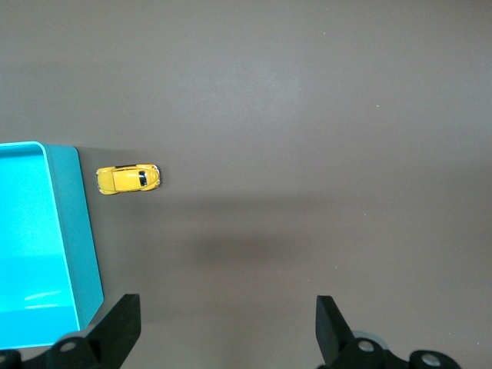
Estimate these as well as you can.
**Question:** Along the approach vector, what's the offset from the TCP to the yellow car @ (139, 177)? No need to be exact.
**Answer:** Approximately 34 cm.

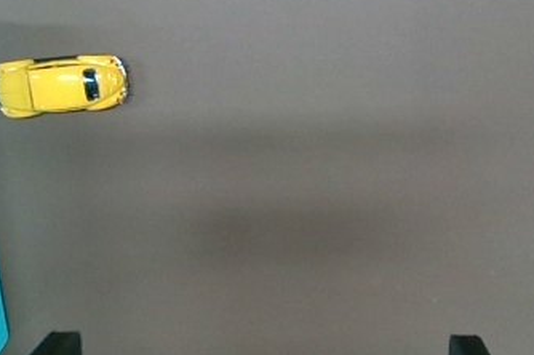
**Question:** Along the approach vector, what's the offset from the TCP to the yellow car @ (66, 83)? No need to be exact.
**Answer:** Approximately 34 cm.

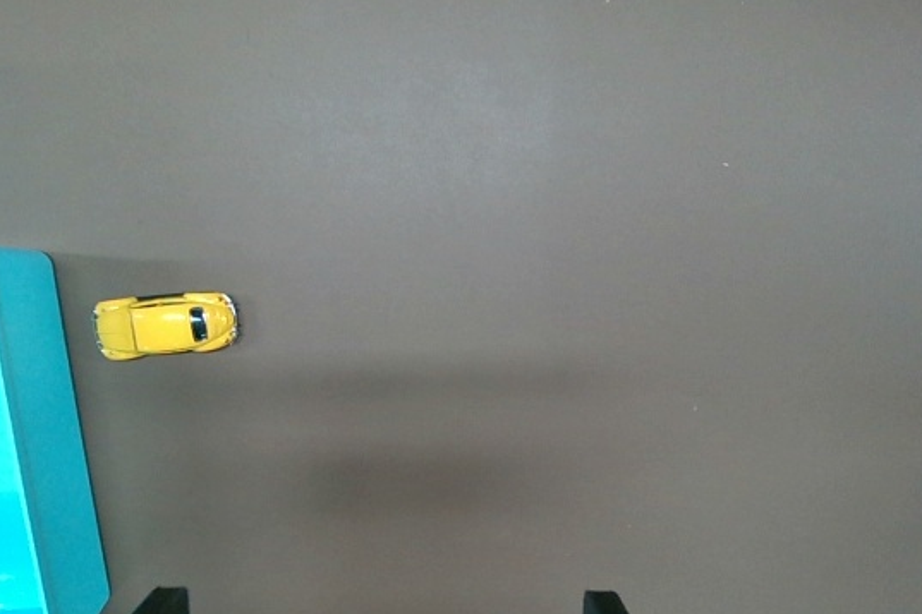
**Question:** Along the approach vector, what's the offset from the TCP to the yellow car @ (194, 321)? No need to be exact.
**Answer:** Approximately 34 cm.

